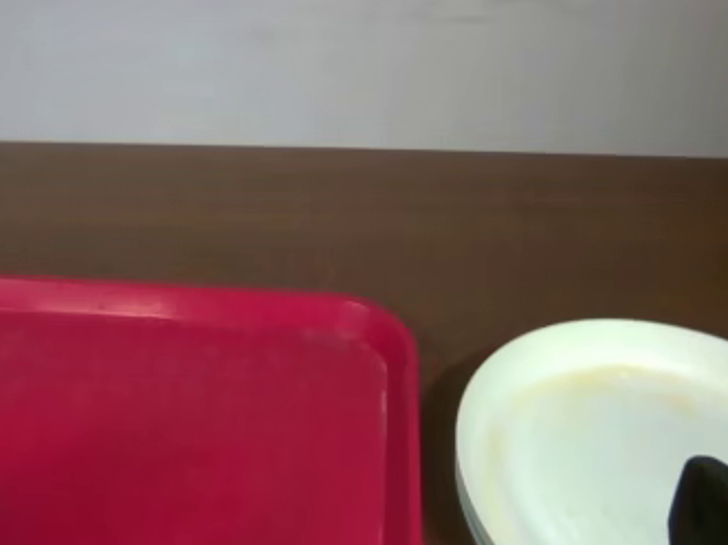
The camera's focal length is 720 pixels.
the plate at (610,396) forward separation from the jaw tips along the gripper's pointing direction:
205 millimeters
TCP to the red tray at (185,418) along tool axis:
200 millimeters
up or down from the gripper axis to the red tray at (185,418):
down
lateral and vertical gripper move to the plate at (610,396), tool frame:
right by 133 millimeters, down by 143 millimeters
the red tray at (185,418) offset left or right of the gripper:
left by 69 millimeters
